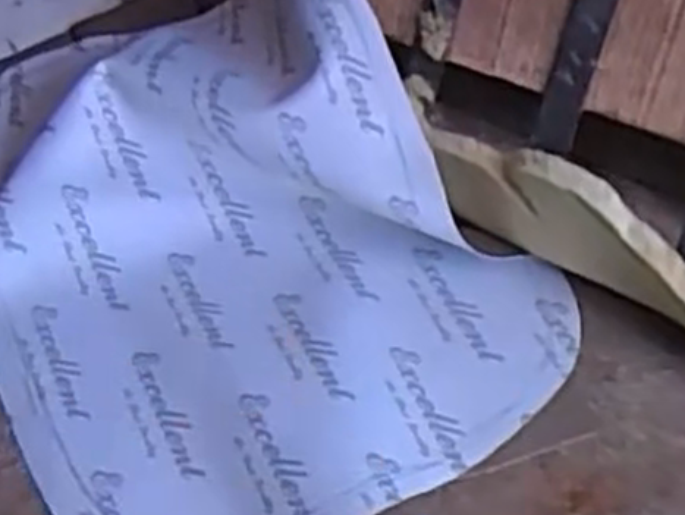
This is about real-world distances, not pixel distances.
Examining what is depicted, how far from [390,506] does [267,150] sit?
0.275m

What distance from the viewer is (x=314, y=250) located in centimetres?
82.7

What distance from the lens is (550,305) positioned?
77.6 cm

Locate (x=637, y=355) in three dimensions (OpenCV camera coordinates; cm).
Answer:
(19.1, 6.4, 74.8)

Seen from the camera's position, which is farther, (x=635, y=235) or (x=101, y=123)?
(x=101, y=123)

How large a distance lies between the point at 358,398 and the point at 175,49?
1.102 ft

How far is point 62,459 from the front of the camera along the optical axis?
72.8 cm

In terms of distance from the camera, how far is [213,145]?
85.5 centimetres

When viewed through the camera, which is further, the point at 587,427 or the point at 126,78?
the point at 126,78

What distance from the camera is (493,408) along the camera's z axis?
0.725m

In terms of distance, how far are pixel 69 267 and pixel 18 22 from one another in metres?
0.309

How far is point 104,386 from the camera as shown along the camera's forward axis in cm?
76.2

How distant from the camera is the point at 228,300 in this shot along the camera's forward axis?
801 millimetres

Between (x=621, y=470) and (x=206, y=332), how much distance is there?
28.7cm

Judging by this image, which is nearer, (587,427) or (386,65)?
(587,427)

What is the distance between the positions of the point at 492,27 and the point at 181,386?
322 mm

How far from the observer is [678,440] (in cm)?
70.6

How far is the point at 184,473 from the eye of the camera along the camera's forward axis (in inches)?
27.88

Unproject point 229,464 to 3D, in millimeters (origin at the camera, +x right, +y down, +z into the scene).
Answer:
(-72, 131, 705)

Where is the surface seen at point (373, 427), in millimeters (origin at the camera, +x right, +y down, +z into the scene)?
(19, 107, 705)

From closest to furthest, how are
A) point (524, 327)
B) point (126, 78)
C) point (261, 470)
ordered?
1. point (261, 470)
2. point (524, 327)
3. point (126, 78)

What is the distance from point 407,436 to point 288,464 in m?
0.077

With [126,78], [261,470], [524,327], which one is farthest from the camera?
[126,78]
